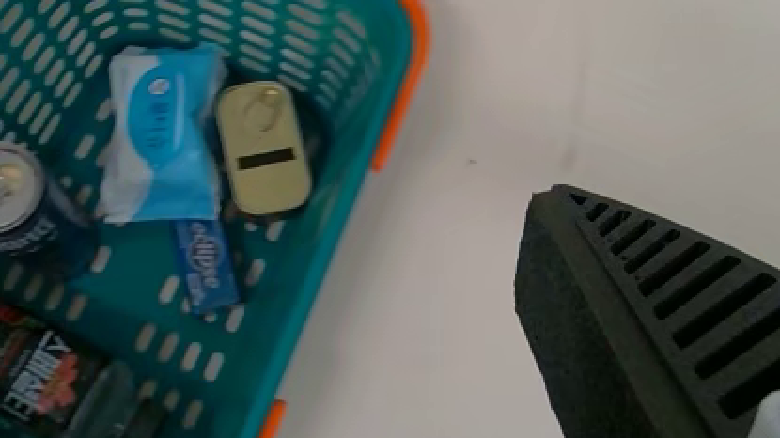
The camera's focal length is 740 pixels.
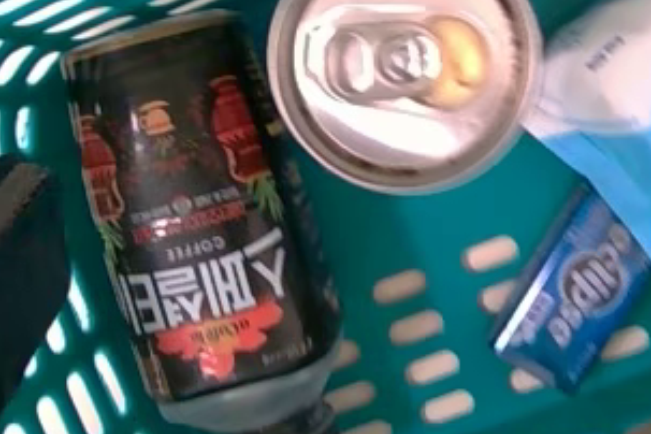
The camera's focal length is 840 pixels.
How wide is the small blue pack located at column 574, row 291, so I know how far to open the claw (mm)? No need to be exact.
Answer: 37 millimeters
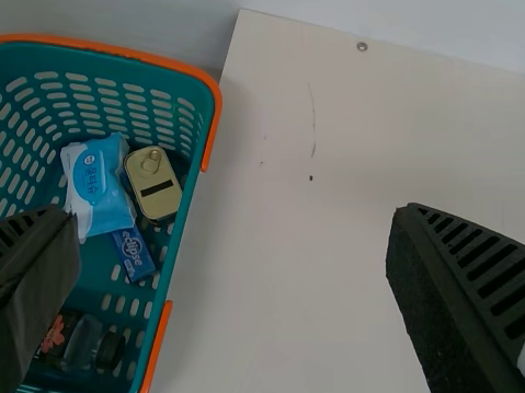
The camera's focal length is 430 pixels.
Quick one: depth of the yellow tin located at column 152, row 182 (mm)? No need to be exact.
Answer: 560 millimeters
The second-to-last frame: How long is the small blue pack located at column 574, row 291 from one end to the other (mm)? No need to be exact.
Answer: 65 millimeters
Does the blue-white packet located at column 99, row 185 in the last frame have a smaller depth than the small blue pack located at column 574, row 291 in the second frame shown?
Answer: no
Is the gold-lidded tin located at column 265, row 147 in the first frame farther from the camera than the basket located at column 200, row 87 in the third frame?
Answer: yes
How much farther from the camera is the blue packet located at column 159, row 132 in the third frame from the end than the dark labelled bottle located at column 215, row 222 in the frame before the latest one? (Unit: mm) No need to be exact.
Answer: 269 millimeters
